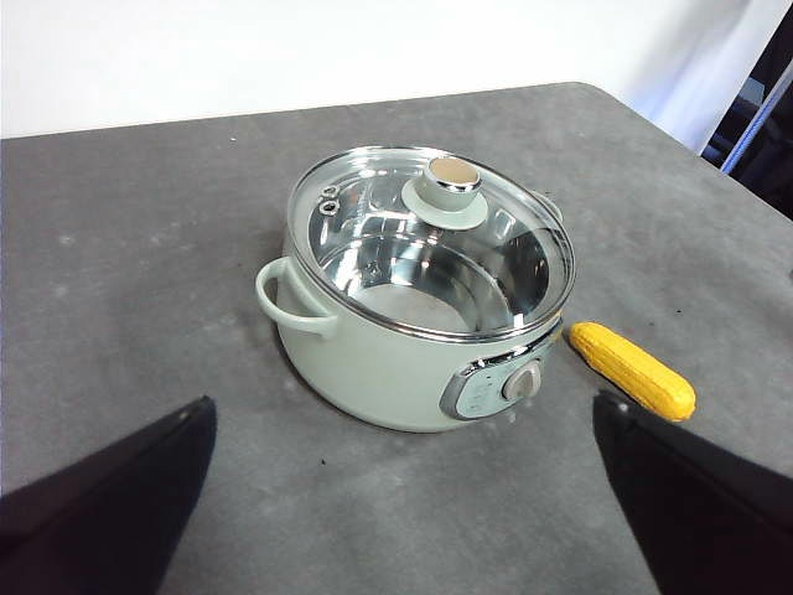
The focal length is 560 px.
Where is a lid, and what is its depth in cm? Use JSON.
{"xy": [430, 244], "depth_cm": 55.6}
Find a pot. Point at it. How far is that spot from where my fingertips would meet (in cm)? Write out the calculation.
Where the fingertips would meet: at (405, 412), depth: about 13.3 cm
Pot: at (425, 272), depth: about 57.7 cm
Ahead = object depth - fingertip depth = 57.7 - 13.3 = 44.4 cm
Right of the fingertips: about 2.1 cm
Down from the fingertips: about -5.4 cm
Total distance = sqrt(ahead^2 + right^2 + down^2) = sqrt(44.4^2 + 2.1^2 + (-5.4)^2) = 44.8 cm
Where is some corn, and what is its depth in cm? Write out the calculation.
Location: (659, 389)
Edge pixels: (620, 386), (644, 351)
Span in pixels = sqrt((644 - 620)^2 + (386 - 351)^2) = 42 px
Actual span: about 4.2 cm
Distance = focal length * actual span / span in pixels = 560 * 4.2 / 42 = 56.0 cm
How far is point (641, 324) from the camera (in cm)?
64.2
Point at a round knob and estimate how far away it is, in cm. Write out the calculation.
Location: (524, 383)
Edge pixels: (508, 400), (539, 368)
Span in pixels = sqrt((539 - 508)^2 + (400 - 368)^2) = 45 px
Actual span: about 3.5 cm
Distance = focal length * actual span / span in pixels = 560 * 3.5 / 45 = 43.6 cm
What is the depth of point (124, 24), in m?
0.643
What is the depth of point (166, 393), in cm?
46.5
